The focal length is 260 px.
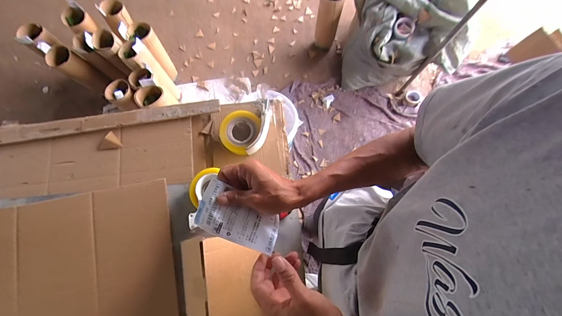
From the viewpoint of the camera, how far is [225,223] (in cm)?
37.9

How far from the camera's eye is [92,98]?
1.735 meters

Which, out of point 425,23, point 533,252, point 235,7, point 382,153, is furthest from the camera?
point 235,7

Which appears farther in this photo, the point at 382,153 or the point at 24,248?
the point at 24,248

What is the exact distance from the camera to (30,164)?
767 mm

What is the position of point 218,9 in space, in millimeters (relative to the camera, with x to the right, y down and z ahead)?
(-497, -1172, 2029)

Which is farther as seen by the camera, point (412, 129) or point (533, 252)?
point (412, 129)

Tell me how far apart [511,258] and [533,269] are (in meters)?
0.014

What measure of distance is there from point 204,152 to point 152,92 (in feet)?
2.464

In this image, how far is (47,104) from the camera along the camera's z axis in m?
1.717

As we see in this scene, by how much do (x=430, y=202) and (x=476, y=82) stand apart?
173 millimetres

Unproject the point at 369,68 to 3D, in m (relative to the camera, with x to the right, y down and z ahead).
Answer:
(0.549, -0.554, 1.592)

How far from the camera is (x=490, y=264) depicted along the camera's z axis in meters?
0.201

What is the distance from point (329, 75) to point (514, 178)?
62.50 inches

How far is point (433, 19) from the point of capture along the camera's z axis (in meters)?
1.209

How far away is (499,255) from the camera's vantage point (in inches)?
7.74

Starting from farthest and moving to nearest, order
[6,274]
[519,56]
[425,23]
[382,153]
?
[519,56]
[425,23]
[6,274]
[382,153]

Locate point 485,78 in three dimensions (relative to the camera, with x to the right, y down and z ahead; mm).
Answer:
(247, -96, 310)

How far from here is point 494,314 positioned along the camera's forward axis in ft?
0.625

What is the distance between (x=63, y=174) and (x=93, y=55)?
3.047ft

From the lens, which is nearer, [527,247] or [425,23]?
[527,247]

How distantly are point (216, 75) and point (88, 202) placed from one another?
4.028 ft

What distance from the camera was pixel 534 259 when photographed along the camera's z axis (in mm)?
177
